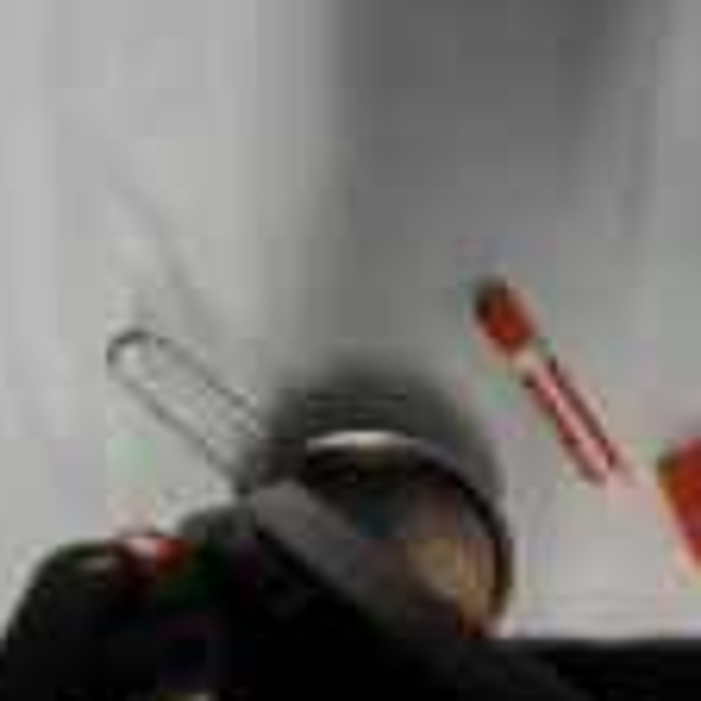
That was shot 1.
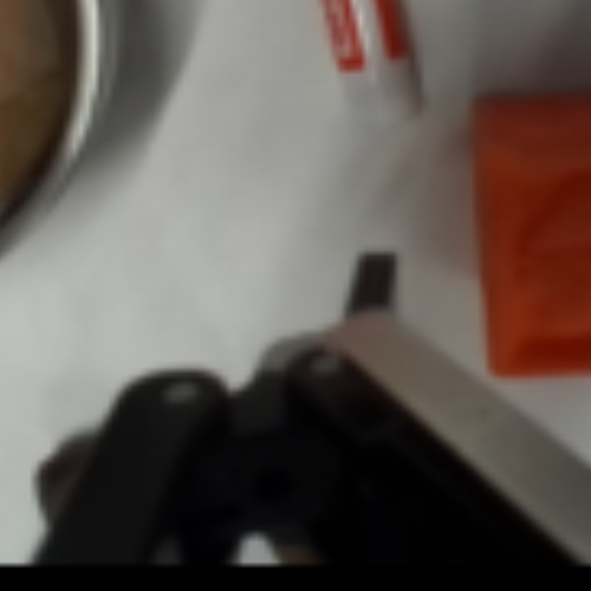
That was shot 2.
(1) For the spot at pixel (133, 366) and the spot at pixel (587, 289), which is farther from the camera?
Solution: spot at pixel (133, 366)
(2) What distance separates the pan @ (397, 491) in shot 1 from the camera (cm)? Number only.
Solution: 33
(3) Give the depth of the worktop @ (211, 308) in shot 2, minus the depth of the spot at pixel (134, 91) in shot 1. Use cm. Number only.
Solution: -10
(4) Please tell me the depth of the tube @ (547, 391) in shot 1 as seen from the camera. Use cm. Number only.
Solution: 36
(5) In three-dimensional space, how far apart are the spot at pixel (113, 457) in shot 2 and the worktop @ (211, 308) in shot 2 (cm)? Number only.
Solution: 14
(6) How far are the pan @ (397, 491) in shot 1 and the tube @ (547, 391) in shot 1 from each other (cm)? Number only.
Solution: 9
